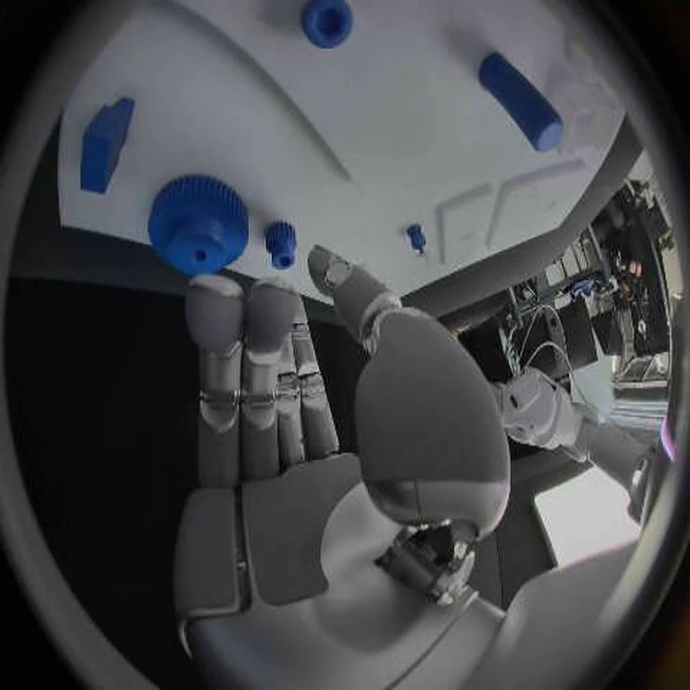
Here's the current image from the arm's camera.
What's the length of the vector from the point at (240, 247) to the blue gear near (197, 223)? Tell me briefly.
About 33 mm.
Figure out whether the point at (423, 181) or the blue gear near (197, 223) is nearer the camera. Tell me briefly.
The blue gear near (197, 223) is in front.
Find out if the point at (247, 184) is farther than 70 mm from the camera
Yes
If I'm looking through this camera, how far away is the point at (407, 189)? Tell me briefly.
About 114 mm from the camera.
Quick one: depth of the point at (219, 148)? Tell me briefly.
That's 61 mm.
